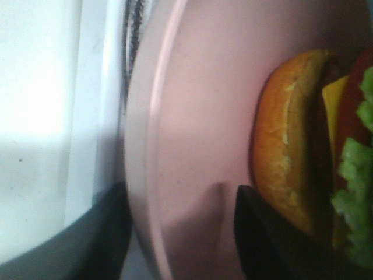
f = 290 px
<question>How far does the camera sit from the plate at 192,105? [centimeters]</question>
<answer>12.8 centimeters</answer>
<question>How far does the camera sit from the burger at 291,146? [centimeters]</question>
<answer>15.4 centimeters</answer>
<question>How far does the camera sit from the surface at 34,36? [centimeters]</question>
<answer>13.2 centimeters</answer>
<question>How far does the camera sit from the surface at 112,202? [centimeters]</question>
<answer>9.6 centimeters</answer>
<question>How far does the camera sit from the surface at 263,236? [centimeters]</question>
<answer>9.0 centimeters</answer>
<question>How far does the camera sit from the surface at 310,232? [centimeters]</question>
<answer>16.4 centimeters</answer>
